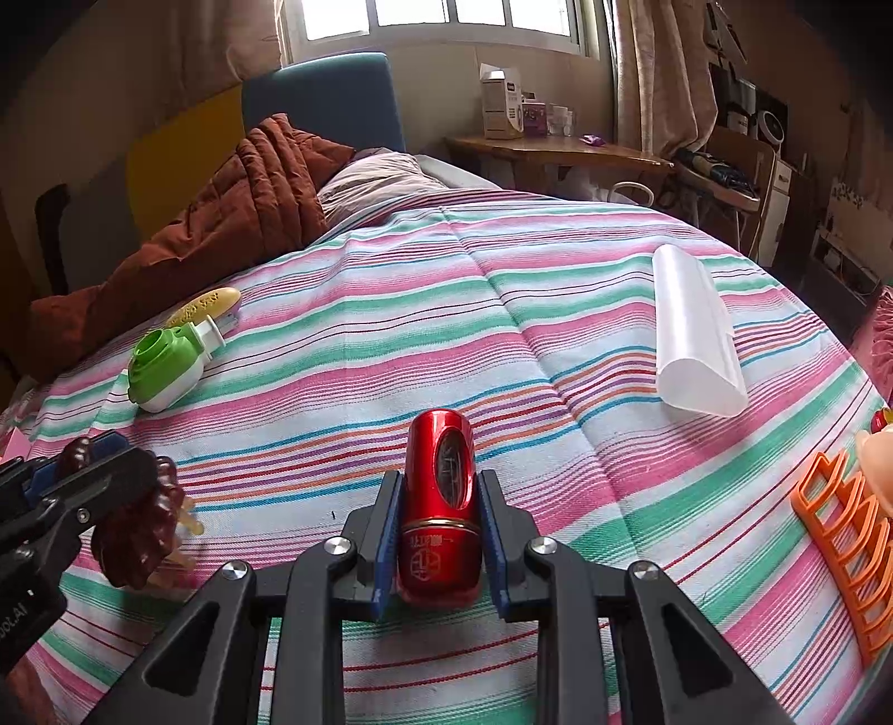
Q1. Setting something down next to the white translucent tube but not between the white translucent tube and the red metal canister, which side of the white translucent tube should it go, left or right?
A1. right

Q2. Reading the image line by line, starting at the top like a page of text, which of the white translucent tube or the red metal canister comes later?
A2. the red metal canister

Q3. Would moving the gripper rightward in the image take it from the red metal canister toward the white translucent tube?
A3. yes

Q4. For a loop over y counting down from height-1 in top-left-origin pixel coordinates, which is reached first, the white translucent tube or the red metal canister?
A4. the red metal canister

